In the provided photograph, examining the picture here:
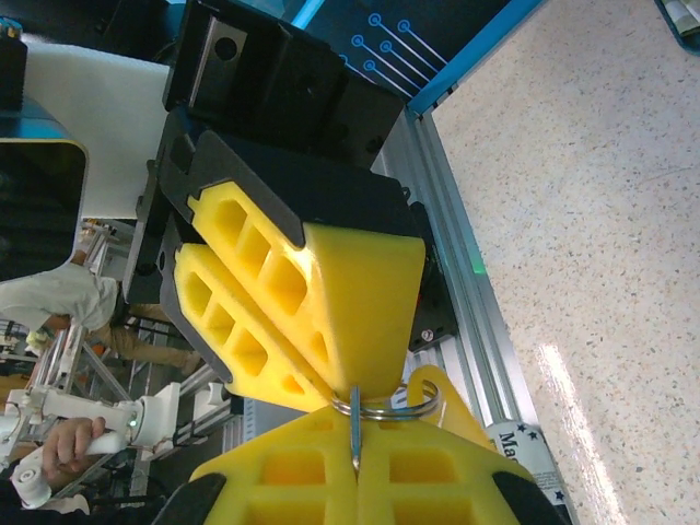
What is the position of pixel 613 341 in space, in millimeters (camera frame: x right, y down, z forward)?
(218, 62, 354)

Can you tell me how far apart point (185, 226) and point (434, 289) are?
416 millimetres

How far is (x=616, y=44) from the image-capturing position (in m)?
0.43

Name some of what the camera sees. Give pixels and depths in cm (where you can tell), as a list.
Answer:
- keyring [391, 413]
- key [354, 432]: 7.5 cm

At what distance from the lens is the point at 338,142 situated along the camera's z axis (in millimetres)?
139

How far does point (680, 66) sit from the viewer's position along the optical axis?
14.87 inches

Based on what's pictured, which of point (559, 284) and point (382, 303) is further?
point (559, 284)

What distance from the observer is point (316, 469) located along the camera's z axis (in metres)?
0.07

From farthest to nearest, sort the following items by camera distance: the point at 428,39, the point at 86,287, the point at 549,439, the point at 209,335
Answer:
the point at 86,287, the point at 428,39, the point at 549,439, the point at 209,335

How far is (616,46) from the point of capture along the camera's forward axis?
431mm

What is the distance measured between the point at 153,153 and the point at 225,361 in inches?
2.78

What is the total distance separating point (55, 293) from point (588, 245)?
117.30 inches

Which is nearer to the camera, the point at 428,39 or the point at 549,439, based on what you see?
the point at 549,439

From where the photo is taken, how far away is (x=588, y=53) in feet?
1.49

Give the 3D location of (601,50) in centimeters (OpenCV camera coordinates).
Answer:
(26.2, -22.7, 44.5)

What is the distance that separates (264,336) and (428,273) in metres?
0.43

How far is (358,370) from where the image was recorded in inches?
3.59

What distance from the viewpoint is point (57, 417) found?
0.98 m
